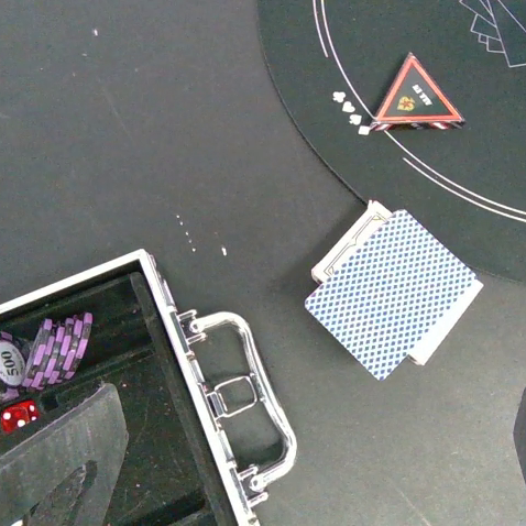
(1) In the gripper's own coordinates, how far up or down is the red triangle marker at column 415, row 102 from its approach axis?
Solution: up: 43 millimeters
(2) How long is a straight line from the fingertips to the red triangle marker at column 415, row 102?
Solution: about 271 millimeters
